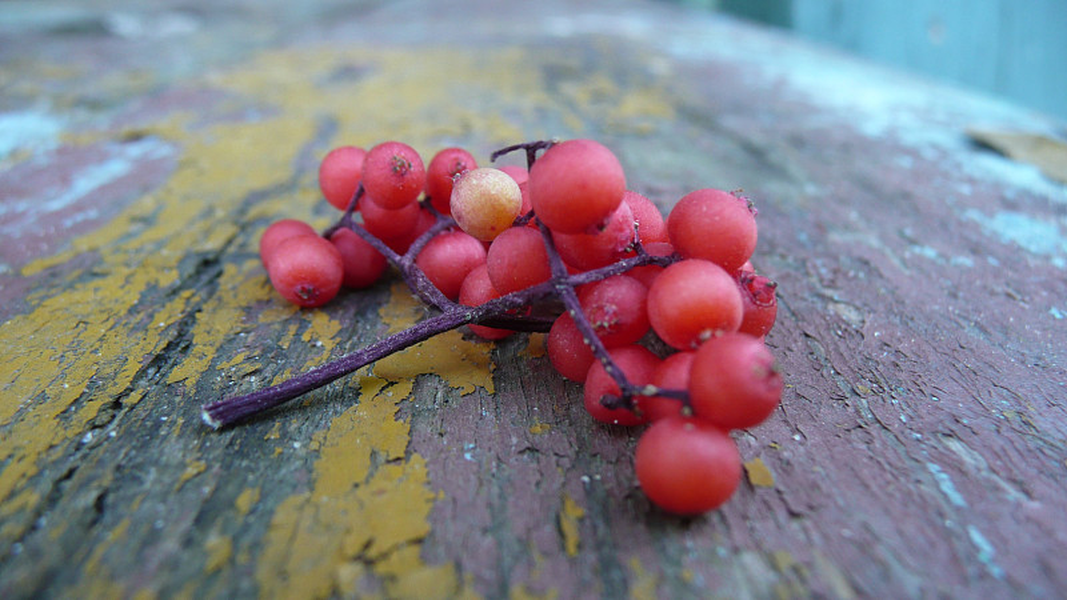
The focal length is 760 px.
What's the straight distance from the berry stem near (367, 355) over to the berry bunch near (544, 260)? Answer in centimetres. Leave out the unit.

1.5

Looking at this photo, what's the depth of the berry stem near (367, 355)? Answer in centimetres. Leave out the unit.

5.6

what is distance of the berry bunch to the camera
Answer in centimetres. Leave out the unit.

5.3

